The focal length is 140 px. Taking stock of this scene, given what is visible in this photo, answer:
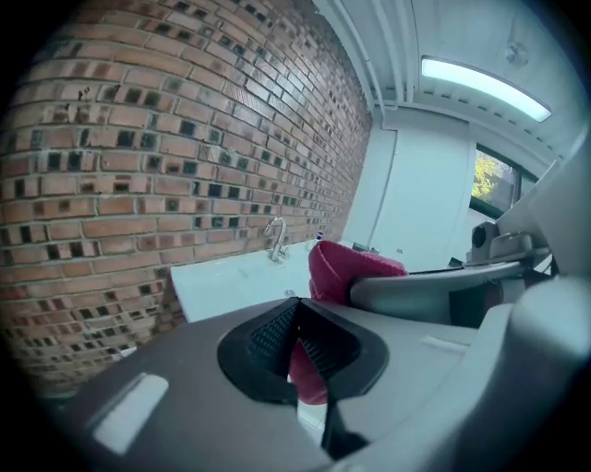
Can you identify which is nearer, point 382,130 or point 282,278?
point 282,278

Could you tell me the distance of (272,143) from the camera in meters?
0.539

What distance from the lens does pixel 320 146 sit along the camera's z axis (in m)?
0.794

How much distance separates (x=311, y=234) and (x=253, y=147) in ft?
2.623

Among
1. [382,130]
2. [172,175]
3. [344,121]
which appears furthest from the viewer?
[382,130]

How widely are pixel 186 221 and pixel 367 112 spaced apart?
1.895 m

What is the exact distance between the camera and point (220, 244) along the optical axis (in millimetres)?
537

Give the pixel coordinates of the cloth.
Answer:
(347,268)

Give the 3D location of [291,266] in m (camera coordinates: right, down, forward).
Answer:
(-0.028, 0.183, 0.767)

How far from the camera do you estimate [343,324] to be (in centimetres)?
6.8

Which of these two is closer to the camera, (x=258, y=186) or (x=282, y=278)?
(x=258, y=186)

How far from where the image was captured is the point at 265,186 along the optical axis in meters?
0.608

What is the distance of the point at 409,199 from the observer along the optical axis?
1.283 m

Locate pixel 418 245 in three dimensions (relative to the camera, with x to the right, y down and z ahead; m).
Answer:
(1.346, 0.126, 1.241)

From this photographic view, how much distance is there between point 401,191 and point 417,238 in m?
0.561

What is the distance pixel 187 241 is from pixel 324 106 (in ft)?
3.333

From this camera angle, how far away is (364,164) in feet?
5.106

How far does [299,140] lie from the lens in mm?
646
